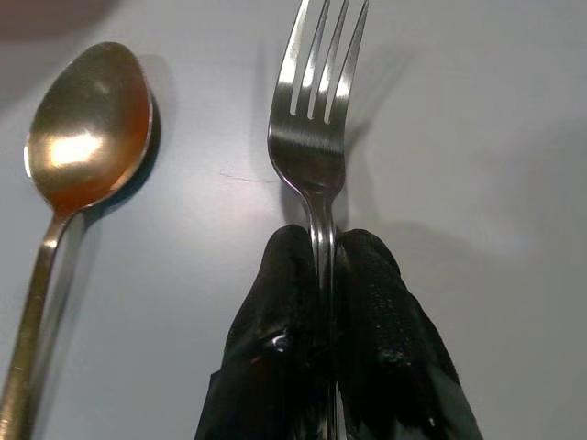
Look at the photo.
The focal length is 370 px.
camera-nearest of the spot at pixel x=126, y=277 and the spot at pixel x=139, y=59: the spot at pixel x=126, y=277
the fork at x=317, y=137 depth (from camera): 4.4 in
the spot at pixel x=127, y=210 z distance from camera: 4.5 in
the spot at pixel x=126, y=277–the fork at x=317, y=137 distance: 2.7 in
camera depth of the spot at pixel x=145, y=368: 3.9 in
